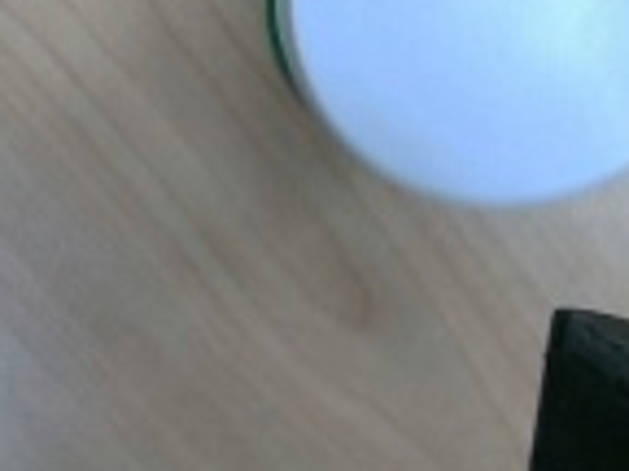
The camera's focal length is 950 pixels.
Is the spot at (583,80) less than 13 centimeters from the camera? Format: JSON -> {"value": true}
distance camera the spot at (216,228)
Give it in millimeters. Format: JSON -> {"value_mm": 148}
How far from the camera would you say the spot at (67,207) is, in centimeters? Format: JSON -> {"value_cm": 14.5}
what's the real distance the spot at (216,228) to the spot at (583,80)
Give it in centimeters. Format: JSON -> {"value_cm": 6.5}
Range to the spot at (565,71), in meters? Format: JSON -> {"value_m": 0.099}
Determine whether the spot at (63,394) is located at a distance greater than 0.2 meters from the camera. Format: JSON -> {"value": false}
